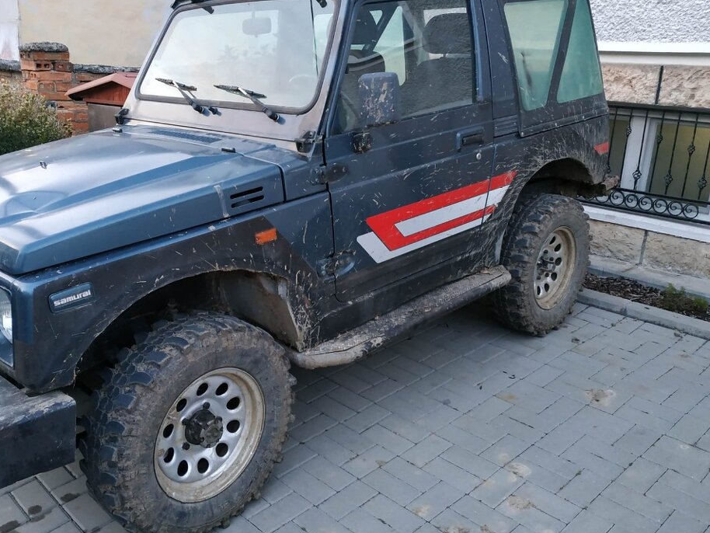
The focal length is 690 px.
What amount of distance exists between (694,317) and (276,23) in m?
3.67

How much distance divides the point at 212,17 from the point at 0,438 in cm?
243

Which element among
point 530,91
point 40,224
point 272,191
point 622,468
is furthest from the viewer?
point 530,91

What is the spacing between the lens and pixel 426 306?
3790 millimetres

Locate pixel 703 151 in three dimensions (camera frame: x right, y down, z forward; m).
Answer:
(2.79, -0.93, 5.68)

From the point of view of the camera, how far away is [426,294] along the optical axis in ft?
12.8

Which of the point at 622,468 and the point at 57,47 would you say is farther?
the point at 57,47

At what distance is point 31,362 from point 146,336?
0.49 m

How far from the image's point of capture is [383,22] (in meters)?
3.33

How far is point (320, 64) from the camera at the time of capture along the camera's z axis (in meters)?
3.16

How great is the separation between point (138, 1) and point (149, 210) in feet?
35.7

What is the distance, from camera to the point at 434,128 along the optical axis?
3565mm

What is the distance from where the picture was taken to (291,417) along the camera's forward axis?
10.4 ft

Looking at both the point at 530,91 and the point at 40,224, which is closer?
the point at 40,224

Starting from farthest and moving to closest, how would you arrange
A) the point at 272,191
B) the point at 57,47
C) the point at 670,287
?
the point at 57,47
the point at 670,287
the point at 272,191

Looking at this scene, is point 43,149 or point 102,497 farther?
point 43,149

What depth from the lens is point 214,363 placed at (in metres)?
2.76

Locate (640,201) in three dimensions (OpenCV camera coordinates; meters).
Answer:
(2.39, -0.55, 5.92)

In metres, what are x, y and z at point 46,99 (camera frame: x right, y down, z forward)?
(-3.12, -1.69, 6.79)

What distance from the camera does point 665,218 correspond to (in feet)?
19.0

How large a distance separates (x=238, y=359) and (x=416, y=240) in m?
1.23

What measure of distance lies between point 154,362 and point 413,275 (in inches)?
62.6

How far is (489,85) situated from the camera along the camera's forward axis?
12.6 ft
